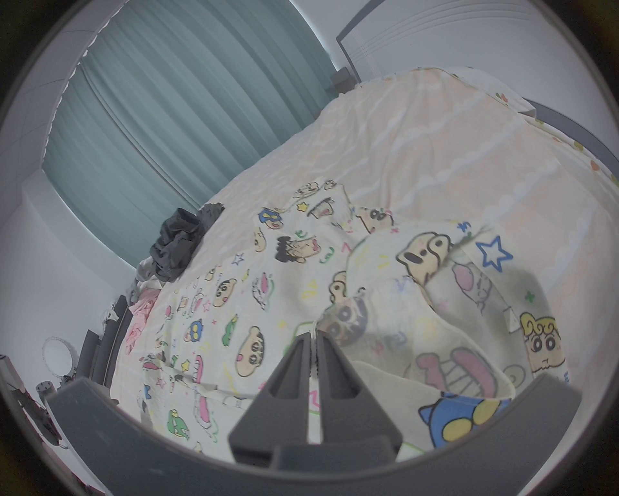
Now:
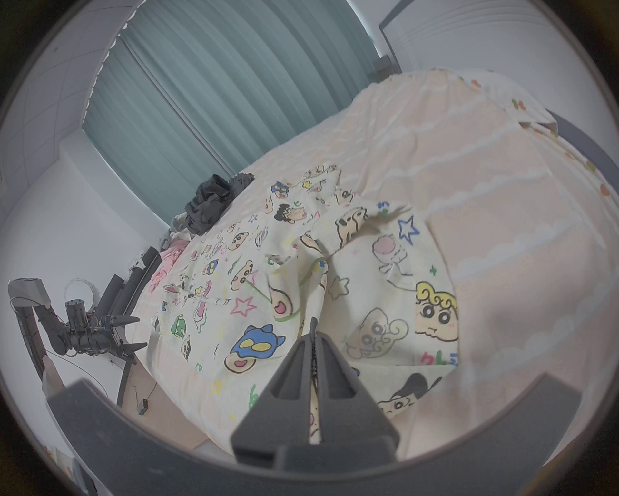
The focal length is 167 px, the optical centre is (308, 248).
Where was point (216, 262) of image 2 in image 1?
[199, 323]
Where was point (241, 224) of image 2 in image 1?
[223, 269]
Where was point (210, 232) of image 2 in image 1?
[182, 278]
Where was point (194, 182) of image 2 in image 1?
[157, 220]
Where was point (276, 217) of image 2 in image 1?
[278, 257]
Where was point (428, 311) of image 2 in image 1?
[538, 344]
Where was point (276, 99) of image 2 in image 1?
[237, 122]
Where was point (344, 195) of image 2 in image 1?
[375, 215]
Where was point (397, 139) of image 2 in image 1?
[412, 142]
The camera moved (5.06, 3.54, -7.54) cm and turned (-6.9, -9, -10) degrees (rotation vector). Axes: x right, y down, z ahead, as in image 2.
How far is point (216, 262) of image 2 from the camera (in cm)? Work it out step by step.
Match in image 1: (199, 323)
Lens distortion: too large to triangulate
Depth ≈ 35.9 cm
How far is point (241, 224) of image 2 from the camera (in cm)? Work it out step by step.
Match in image 1: (223, 269)
Lens distortion: too large to triangulate
Depth ≈ 38.5 cm
